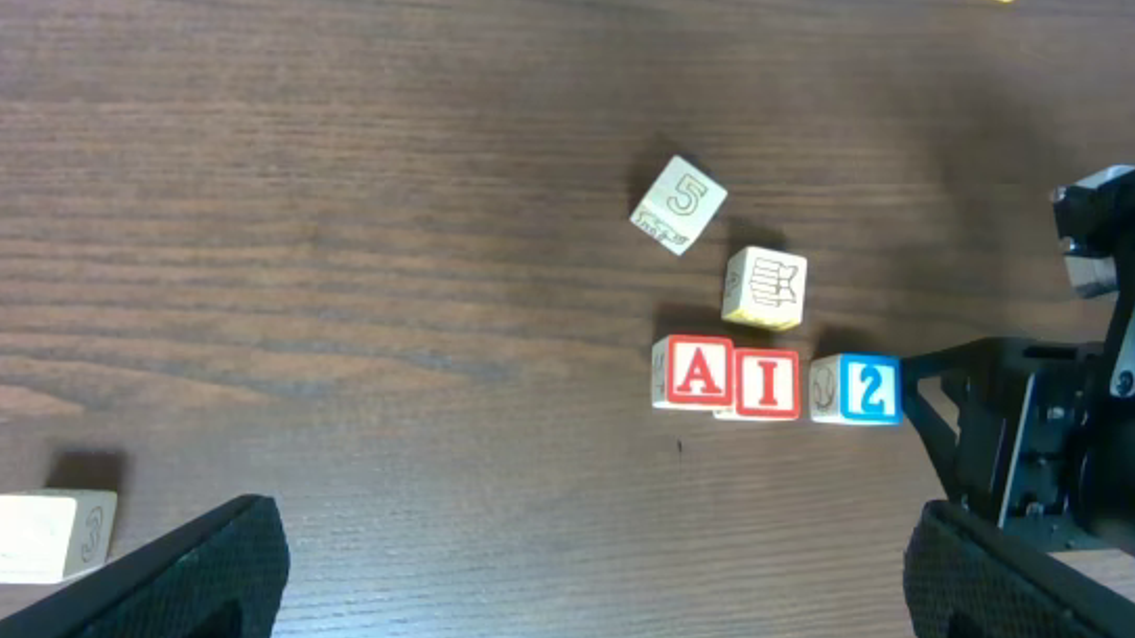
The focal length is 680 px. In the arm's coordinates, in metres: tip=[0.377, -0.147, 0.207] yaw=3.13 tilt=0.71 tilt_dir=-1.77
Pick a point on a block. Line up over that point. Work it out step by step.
Block: at (44, 540)
Spot straight below the gripper: (508, 481)
Error right in the image ~ -0.169 m
Error up in the image ~ -0.021 m
Image right, in the arm's axes = (cos(yaw), sin(yaw)) = (cos(3.13), sin(3.13)) = (-1.000, 0.012)
Image up, in the arm's axes = (-sin(yaw), cos(yaw)) = (-0.012, -1.000)
Move = error right * image right + error up * image up = -0.169 * (-1.000, 0.012) + (-0.021) * (-0.012, -1.000) = (0.169, 0.019) m
Goal = tip + move = (0.377, -0.147) + (0.169, 0.019) = (0.546, -0.128) m
Length of the move = sqrt(0.169**2 + 0.019**2) = 0.170 m
Already lined up (within 0.02 m)? 0.170 >= 0.02, so no
